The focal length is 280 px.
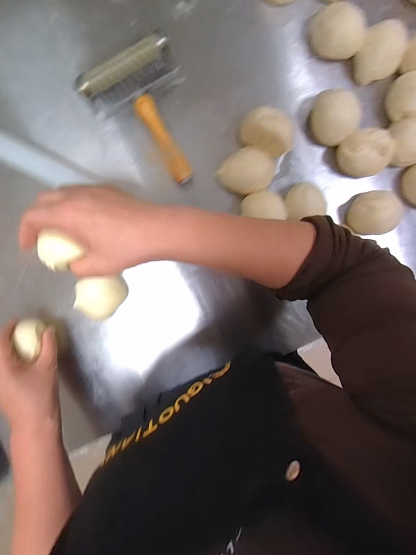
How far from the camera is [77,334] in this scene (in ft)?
1.361

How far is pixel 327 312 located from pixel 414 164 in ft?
0.989

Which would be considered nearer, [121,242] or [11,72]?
[121,242]

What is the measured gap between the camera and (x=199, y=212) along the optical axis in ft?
0.836

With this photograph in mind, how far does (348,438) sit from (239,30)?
50.9 centimetres

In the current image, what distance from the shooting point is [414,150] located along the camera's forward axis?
39.1 centimetres

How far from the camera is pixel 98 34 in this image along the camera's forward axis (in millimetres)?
375

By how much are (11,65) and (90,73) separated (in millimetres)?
120

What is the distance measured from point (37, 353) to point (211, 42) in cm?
48.9

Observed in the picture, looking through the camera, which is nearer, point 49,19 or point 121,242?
point 121,242

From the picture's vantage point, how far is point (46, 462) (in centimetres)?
32.2

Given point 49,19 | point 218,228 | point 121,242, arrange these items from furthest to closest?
point 49,19
point 218,228
point 121,242

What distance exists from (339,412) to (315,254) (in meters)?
0.135

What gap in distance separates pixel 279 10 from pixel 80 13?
273 mm

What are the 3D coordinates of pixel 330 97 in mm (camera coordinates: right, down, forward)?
(165, -243, 375)

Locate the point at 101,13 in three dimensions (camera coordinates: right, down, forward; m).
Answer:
(-0.143, -0.354, 0.372)

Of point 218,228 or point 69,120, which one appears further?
point 69,120

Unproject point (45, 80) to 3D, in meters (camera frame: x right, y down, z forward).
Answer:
(-0.219, -0.265, 0.374)

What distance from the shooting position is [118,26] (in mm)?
375

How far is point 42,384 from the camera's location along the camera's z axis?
13.31 inches

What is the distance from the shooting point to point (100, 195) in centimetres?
24.3

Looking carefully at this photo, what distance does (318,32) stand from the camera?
0.379 meters

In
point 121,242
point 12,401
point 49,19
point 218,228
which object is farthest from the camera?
point 49,19
